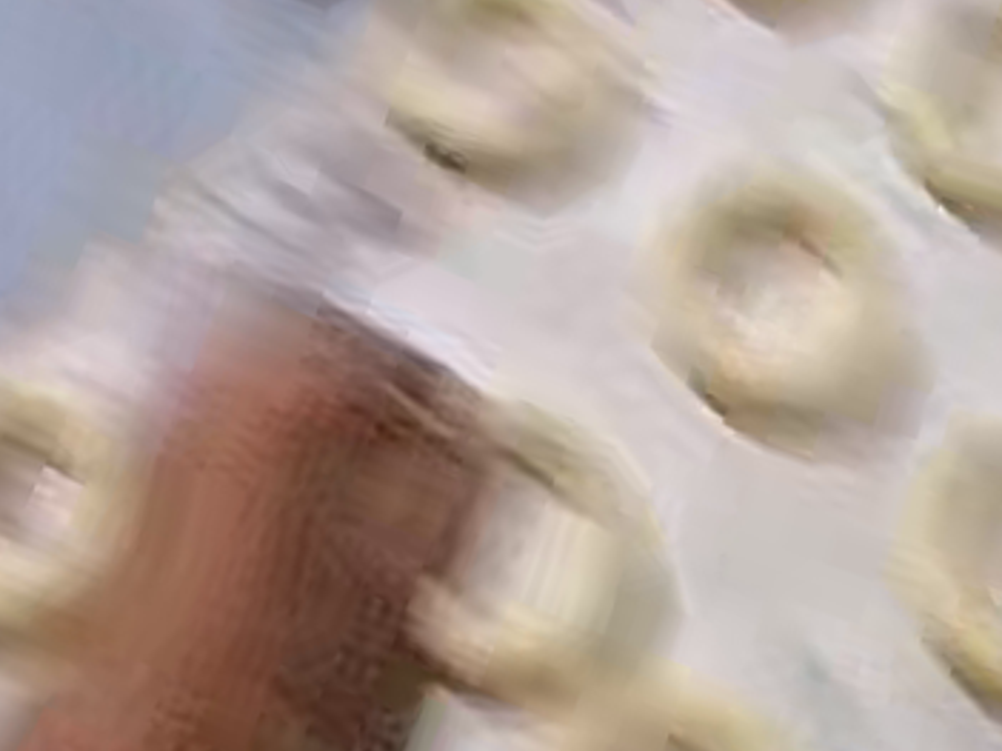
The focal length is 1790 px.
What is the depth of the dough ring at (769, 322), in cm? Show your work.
Endpoints: (788, 168), (790, 445)
Actual size ≈ 8.3 cm
Size in the image = √((790 - 788)² + (445 - 168)²) = 277 px
Distance = focal length · actual size / size in the image = 1790 · 8.3 / 277 = 53.6 cm
